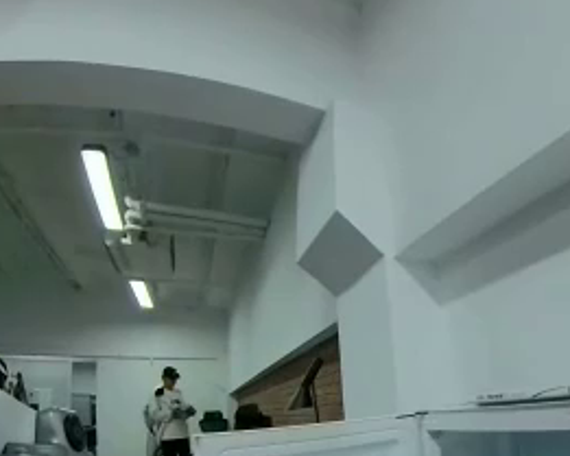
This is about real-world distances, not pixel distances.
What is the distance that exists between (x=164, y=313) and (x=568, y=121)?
21.095 ft

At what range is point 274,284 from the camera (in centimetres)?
283.3

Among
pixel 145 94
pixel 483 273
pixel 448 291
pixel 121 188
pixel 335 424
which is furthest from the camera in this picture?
pixel 121 188

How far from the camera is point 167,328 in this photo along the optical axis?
5951mm

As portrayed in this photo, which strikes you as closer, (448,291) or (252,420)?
(448,291)

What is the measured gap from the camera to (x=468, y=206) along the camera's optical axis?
73.8cm

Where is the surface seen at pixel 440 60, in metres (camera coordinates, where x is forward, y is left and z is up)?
(0.980, -0.436, 0.557)

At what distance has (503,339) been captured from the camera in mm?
676

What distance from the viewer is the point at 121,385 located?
17.618 feet

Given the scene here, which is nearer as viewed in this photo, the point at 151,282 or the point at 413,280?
the point at 413,280

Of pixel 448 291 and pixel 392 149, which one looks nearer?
pixel 448 291

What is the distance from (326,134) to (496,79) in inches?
26.90

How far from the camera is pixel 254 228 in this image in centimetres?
364.2

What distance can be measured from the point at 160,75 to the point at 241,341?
369.5 cm

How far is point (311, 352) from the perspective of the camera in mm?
2146

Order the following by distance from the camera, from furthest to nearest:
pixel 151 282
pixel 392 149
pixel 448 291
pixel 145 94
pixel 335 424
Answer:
pixel 151 282 → pixel 145 94 → pixel 392 149 → pixel 448 291 → pixel 335 424

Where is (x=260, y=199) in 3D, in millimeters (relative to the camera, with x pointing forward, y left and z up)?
(3717, 251, 296)

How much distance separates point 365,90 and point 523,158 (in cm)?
103.7

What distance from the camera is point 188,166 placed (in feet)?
11.455

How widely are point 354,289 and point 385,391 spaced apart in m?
0.424

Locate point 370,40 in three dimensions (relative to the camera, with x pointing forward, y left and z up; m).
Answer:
(1.610, -0.352, 0.938)

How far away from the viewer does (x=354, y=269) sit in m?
1.148

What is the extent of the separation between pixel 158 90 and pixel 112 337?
18.366 ft
